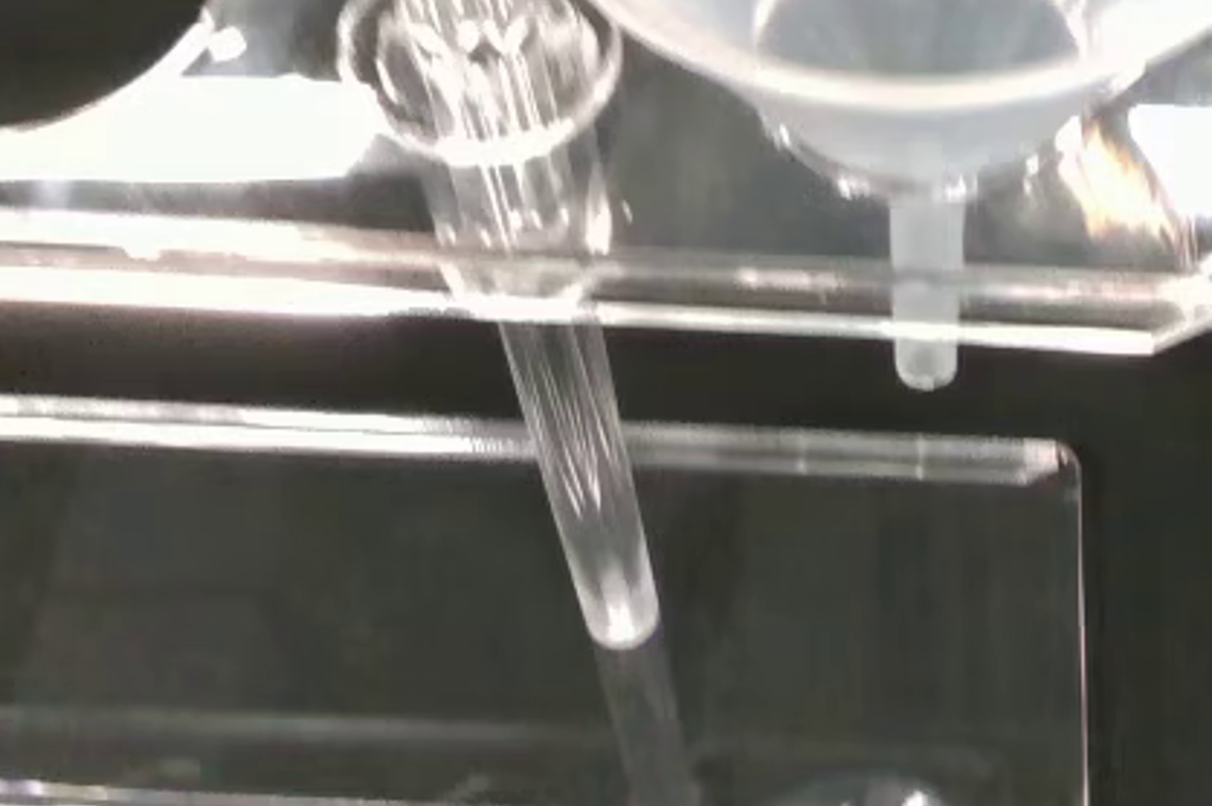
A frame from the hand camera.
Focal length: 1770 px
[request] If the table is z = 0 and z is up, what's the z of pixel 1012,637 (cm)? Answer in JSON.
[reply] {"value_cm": 0.0}
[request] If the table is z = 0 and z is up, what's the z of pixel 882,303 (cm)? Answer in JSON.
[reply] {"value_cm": 17.8}
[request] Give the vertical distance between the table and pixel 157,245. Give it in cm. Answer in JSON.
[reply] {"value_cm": 18.0}
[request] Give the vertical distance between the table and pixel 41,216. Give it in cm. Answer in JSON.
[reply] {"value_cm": 18.1}
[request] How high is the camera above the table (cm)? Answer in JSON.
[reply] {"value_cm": 35.4}
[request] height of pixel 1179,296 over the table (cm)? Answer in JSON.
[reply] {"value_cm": 18.2}
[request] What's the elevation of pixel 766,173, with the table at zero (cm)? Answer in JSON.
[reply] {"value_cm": 18.1}
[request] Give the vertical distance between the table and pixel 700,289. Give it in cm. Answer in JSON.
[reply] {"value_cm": 17.8}
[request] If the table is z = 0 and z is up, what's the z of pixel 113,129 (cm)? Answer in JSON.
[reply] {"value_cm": 18.2}
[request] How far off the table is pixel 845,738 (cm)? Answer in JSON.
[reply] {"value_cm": 0.0}
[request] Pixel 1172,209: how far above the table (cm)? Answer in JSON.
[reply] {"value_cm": 18.2}
